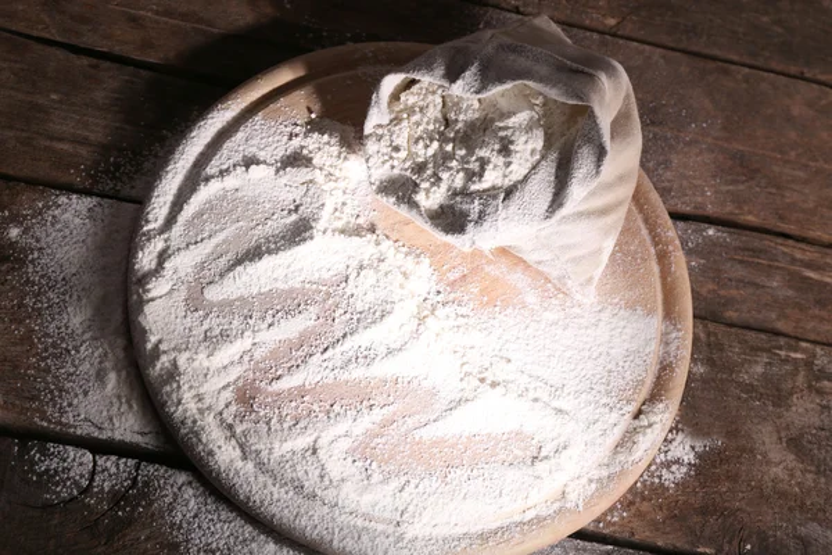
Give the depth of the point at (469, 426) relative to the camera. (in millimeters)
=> 564 millimeters
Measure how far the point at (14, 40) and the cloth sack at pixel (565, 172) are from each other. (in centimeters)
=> 35.0 centimeters
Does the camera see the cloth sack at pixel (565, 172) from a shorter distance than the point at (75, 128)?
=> yes
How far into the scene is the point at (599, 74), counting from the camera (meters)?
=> 0.521 meters
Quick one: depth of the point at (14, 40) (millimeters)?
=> 628 millimeters
